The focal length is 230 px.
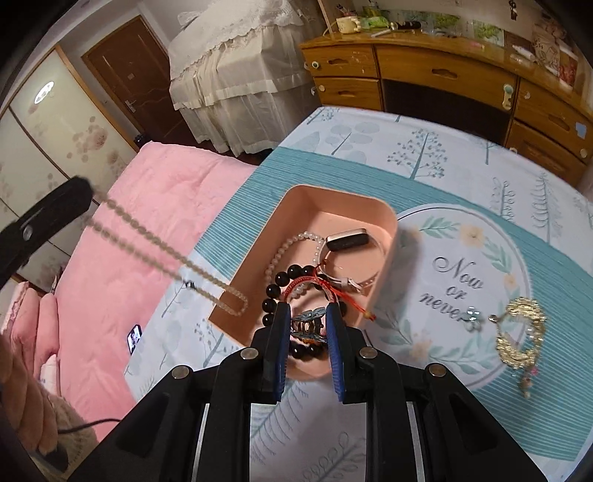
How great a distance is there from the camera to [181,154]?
2.739 ft

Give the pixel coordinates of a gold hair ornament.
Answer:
(519,333)

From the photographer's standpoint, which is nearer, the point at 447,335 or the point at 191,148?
the point at 447,335

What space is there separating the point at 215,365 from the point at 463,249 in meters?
0.306

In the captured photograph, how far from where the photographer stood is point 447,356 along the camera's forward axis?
0.162m

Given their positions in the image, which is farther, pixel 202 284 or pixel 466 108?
pixel 466 108

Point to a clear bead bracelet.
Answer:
(291, 241)

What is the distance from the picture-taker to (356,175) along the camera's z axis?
289 mm

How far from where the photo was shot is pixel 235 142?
1.406 meters

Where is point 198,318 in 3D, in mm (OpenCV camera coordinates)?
(-141, 82, 264)

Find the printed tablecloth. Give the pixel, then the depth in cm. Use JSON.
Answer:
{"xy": [463, 167], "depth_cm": 24.2}

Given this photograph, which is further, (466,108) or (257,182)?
(466,108)

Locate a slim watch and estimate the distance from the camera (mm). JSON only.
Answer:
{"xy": [348, 241], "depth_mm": 226}

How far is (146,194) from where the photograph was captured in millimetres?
795

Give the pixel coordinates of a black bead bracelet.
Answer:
[280, 283]

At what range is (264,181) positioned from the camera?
1.125 ft

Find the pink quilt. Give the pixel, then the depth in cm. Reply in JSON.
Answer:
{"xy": [155, 207], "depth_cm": 69.6}

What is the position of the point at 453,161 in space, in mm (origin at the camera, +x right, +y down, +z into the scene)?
(206, -132, 251)

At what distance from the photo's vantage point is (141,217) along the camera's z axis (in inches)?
28.16

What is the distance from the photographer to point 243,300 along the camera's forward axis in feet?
0.773

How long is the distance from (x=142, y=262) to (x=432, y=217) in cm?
76.2

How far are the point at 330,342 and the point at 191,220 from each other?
1.945 ft

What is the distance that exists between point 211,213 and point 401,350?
537mm
